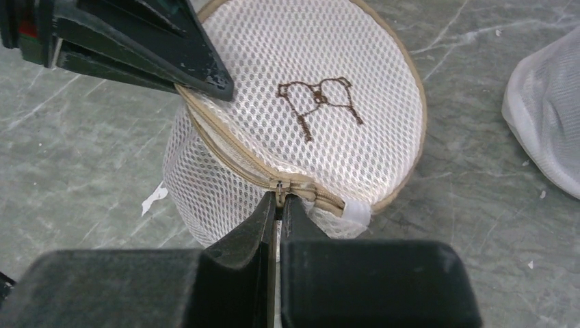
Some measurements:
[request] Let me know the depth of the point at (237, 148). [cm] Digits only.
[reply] 13.7
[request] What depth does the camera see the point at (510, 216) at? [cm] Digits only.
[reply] 26.8
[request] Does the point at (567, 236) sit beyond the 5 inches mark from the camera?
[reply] yes
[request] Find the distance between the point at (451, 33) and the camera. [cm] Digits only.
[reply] 33.7
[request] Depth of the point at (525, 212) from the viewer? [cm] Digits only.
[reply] 26.8
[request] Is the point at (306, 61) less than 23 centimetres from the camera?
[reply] yes
